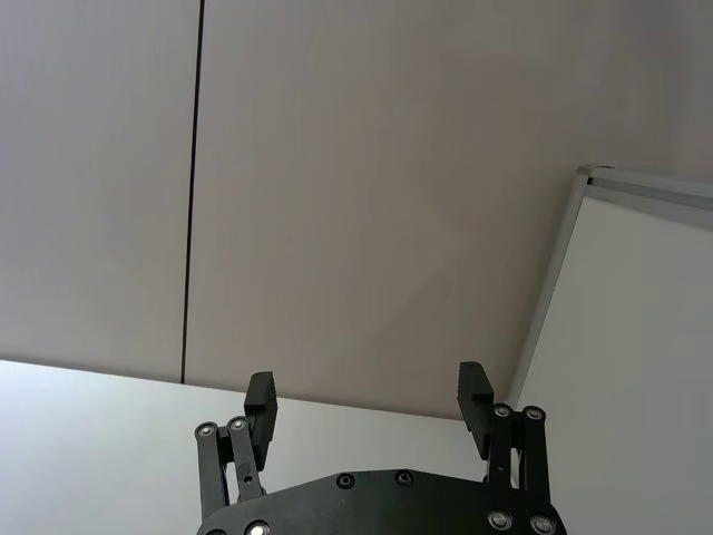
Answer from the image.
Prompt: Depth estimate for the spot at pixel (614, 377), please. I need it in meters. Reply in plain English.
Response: Somewhere near 0.371 meters.

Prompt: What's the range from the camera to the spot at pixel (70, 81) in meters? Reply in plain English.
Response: It's 0.467 meters away.

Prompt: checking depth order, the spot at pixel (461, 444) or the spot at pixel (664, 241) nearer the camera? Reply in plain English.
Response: The spot at pixel (664, 241) sits closer.

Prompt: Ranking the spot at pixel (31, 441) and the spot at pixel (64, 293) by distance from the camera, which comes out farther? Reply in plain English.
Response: Probably the spot at pixel (64, 293).

